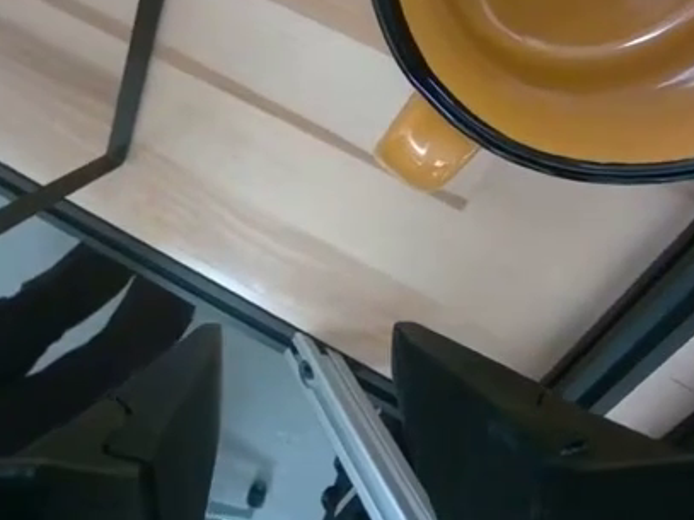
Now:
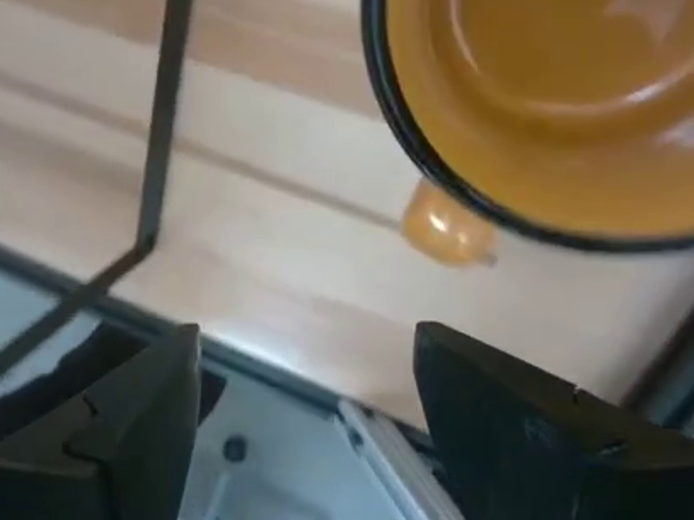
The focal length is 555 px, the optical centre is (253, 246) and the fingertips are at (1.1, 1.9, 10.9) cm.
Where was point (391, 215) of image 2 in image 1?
[372, 149]
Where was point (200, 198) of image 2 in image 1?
[179, 113]
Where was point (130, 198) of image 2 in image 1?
[104, 105]
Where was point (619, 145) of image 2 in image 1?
[614, 90]
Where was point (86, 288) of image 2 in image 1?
[43, 191]
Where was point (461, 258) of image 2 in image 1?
[433, 180]
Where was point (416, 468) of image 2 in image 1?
[363, 404]
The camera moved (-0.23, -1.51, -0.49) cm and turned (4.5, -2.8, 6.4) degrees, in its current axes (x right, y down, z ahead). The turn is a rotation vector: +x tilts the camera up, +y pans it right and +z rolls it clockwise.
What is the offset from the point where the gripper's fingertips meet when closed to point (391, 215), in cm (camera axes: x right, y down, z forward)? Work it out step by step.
Match in image 1: (372, 149)
Lens distortion: small
Corrected for the turn = (372, 149) rotated by (-4.5, 2.8, -6.4) degrees = (390, 178)
Disparity in y = 178 − 215 = -37 px
Pixels from centre = 178 − 246 = -68 px
Depth = (focal length × move down − pixels from centre × move ahead) ÷ disparity = (555 × (-1.51) − (-68) × (-0.49)) ÷ (-37) = (-838.05 − 33.32) ÷ (-37) = -871.37 ÷ (-37) = 23.6 cm
Right of the camera = (x − centre x) × depth ÷ focal length = (391 − 253) × 23.6 ÷ 555 = 5.9 cm
Down from the camera = (y − centre y) × depth ÷ focal length = (215 − 246) × 23.6 ÷ 555 = -1.3 cm
Offset = (right, down, depth) − fingertips = (5.9, -1.3, 23.6) − (1.1, 1.9, 10.9) = (4.8, -3.2, 12.7) cm
Between the fingers? no
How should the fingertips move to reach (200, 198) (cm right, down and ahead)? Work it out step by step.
Match in image 1: (179, 113)
Lens distortion: small
Corrected for the turn = (179, 113) rotated by (-4.5, 2.8, -6.4) degrees = (196, 166)
Disparity in y = 166 − 198 = -32 px
Pixels from centre = 166 − 246 = -80 px
Depth = (focal length × move down − pixels from centre × move ahead) ÷ disparity = (555 × (-1.51) − (-80) × (-0.49)) ÷ (-32) = (-838.05 − 39.2) ÷ (-32) = -877.25 ÷ (-32) = 27.4 cm
Right of the camera = (x − centre x) × depth ÷ focal length = (200 − 253) × 27.4 ÷ 555 = -2.6 cm
Down from the camera = (y − centre y) × depth ÷ focal length = (198 − 246) × 27.4 ÷ 555 = -2.4 cm
Offset = (right, down, depth) − fingertips = (-2.6, -2.4, 27.4) − (1.1, 1.9, 10.9) = (-3.7, -4.3, 16.5) cm
Between the fingers? no
